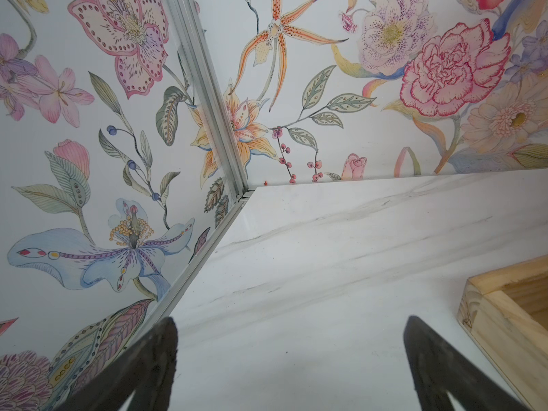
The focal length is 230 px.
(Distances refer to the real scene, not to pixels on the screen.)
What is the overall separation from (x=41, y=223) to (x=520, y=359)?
1.443 feet

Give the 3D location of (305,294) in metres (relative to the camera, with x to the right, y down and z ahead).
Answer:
(0.037, 0.094, 0.259)

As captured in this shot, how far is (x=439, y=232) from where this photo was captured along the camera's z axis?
0.931 ft

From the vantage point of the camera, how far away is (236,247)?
0.36 meters

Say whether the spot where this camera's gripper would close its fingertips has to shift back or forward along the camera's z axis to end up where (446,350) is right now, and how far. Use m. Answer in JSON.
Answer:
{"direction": "back", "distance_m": 0.025}

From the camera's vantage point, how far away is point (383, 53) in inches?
14.84

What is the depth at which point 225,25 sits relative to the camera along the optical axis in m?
0.42

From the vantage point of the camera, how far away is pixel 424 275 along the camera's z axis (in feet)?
0.79

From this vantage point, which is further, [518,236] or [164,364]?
[518,236]

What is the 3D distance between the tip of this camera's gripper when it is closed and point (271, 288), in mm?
189

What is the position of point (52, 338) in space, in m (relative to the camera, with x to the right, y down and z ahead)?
(-0.239, 0.135, 0.273)

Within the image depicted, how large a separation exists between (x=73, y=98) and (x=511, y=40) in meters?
0.61

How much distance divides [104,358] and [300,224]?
304mm

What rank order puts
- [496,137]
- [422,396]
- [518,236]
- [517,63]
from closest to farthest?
1. [422,396]
2. [518,236]
3. [517,63]
4. [496,137]

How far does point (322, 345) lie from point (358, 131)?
374 mm

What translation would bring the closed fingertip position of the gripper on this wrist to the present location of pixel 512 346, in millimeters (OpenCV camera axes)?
(160, 44, 55)

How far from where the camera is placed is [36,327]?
0.859 feet

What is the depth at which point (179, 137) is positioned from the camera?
428 mm

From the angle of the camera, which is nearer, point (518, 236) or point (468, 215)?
point (518, 236)

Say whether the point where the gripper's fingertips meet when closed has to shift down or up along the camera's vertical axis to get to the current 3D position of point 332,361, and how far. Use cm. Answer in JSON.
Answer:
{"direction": "down", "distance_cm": 7.8}

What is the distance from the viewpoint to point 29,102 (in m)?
0.26

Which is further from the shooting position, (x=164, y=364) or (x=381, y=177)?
(x=381, y=177)

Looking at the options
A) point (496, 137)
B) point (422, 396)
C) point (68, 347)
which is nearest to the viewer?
point (422, 396)

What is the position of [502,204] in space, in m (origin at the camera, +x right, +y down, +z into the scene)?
(0.314, -0.001, 0.292)

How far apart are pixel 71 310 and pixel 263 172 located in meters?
0.39

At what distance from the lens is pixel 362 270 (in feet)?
0.88

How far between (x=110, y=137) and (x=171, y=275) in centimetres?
21.9
